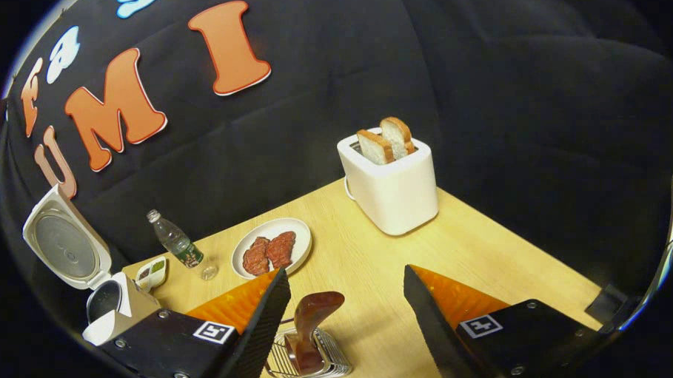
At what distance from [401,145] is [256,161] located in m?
0.425

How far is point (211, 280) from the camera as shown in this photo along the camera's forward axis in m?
0.466

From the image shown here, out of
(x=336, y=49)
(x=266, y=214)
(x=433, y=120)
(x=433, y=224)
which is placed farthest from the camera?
(x=433, y=120)

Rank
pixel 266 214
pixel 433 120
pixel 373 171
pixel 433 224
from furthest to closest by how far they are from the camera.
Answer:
1. pixel 433 120
2. pixel 266 214
3. pixel 433 224
4. pixel 373 171

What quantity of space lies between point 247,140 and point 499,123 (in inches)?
27.17

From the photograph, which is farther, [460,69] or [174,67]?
[460,69]

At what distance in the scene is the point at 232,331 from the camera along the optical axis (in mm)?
73

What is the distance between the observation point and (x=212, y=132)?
0.551m

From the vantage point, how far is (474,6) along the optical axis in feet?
1.139

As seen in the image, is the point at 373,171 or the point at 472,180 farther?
the point at 472,180

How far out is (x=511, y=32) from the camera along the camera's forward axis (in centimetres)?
32.2

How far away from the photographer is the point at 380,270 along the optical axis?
1.194 ft

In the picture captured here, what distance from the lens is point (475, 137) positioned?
1.992ft

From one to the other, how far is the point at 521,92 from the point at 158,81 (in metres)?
0.929

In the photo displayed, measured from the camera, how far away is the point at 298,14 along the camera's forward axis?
0.459 m

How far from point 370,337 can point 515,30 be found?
745 millimetres

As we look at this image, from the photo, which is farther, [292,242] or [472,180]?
[472,180]

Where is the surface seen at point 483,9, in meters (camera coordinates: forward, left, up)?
(0.336, -0.370, 0.494)

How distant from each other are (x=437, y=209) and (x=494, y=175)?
0.368m

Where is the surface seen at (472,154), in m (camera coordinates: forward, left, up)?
(0.649, -0.425, 0.111)

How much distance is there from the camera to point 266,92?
1.804 feet

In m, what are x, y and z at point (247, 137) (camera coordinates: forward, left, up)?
(0.593, 0.240, 0.151)

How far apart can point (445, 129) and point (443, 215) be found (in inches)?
16.62
